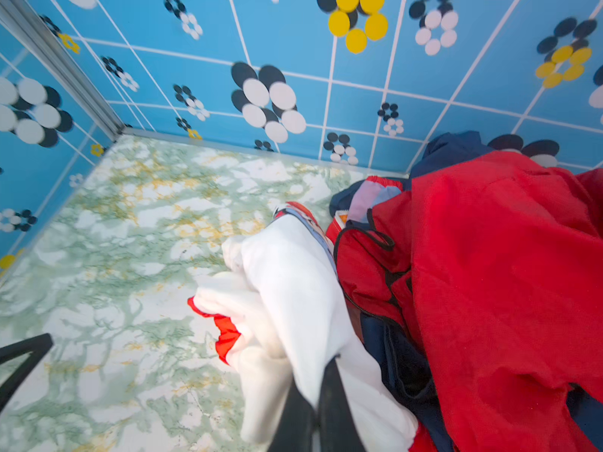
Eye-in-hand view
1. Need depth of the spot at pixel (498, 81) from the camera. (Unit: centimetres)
36.4 cm
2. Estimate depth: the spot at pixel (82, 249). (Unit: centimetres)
51.4 cm
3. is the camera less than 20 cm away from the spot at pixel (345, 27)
nope
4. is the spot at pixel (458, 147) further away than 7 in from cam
yep
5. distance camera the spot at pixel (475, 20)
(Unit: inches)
12.5 in
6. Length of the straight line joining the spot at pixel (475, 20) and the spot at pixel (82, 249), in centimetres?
75.0 cm
